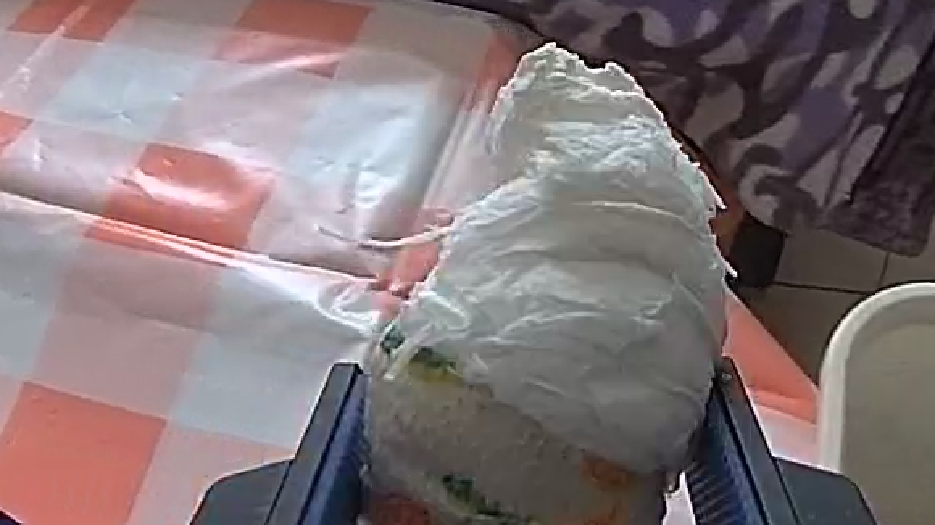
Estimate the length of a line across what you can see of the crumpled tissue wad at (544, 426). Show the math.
Physical size ≈ 3.4 cm
Opposite edges: (372, 381), (685, 463)
Size in pixels = sqrt((685 - 372)^2 + (463 - 381)^2) = 324 px
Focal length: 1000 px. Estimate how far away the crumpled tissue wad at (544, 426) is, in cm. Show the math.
Distance = focal length * physical size / size in pixels = 1000 * 3.4 / 324 = 10.5 cm
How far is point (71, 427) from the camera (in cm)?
27.9
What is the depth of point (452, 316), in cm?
10.0
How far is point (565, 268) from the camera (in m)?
0.102
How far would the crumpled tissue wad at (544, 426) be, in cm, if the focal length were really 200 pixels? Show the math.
Distance = focal length * physical size / size in pixels = 200 * 3.4 / 324 = 2.1 cm
